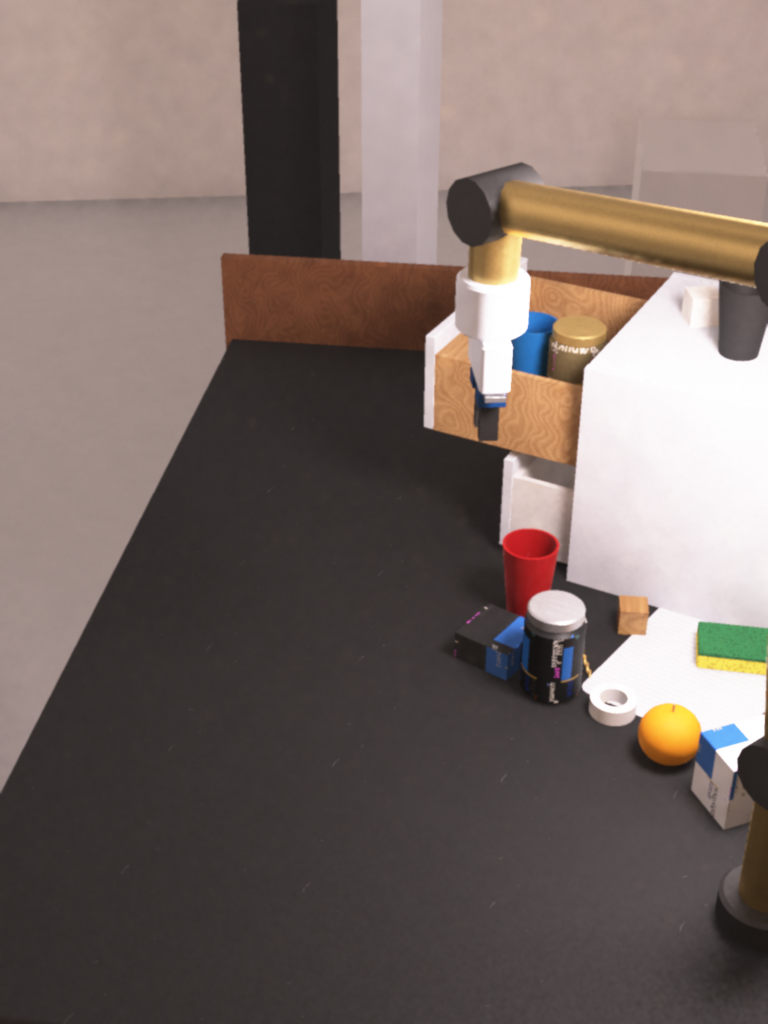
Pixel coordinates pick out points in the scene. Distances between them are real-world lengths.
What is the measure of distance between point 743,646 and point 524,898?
458 millimetres

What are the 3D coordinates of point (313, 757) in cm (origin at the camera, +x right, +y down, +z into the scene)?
(-7.5, 26.2, 156.5)

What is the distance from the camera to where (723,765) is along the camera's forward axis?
1.449 metres

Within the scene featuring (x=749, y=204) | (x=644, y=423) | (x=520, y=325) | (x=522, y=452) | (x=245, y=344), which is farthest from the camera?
(x=749, y=204)

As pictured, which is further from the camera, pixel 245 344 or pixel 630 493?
pixel 245 344

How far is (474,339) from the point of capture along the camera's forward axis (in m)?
1.417

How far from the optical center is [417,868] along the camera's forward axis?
4.693ft

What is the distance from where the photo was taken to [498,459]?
2100 millimetres

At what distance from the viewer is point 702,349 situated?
1.728 m

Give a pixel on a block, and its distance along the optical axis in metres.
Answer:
(701, 306), 1.765 metres

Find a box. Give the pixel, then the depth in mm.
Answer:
[492, 641], 1676 mm

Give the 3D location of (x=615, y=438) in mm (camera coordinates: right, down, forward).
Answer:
(270, -86, 1710)

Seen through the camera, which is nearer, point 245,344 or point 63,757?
point 63,757

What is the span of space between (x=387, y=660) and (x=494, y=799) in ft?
0.838

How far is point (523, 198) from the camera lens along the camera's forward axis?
1284 mm

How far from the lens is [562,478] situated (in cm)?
199.1

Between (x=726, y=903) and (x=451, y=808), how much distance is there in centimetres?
29.5

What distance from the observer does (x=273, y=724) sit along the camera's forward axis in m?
1.610

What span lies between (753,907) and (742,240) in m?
0.619
